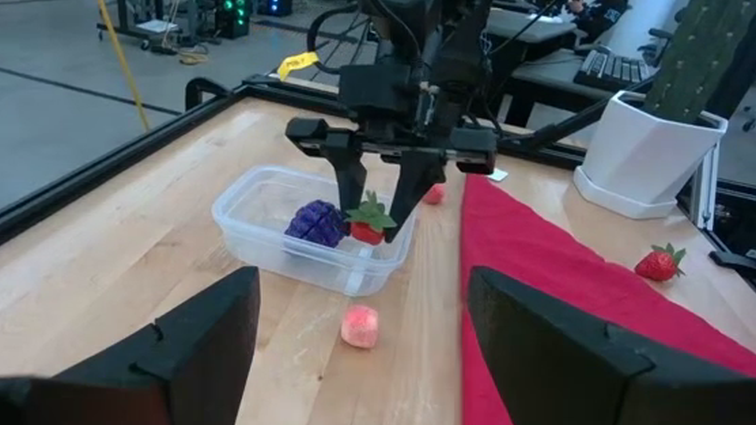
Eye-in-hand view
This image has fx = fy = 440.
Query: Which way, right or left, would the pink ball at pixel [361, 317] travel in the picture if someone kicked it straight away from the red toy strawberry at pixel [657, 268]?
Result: Left.
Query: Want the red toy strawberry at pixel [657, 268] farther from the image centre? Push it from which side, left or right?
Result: Left.
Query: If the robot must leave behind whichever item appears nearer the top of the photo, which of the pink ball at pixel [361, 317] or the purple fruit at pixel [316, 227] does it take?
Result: The pink ball.
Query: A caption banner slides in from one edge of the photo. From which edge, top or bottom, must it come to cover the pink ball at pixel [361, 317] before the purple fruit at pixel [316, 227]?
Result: Bottom.
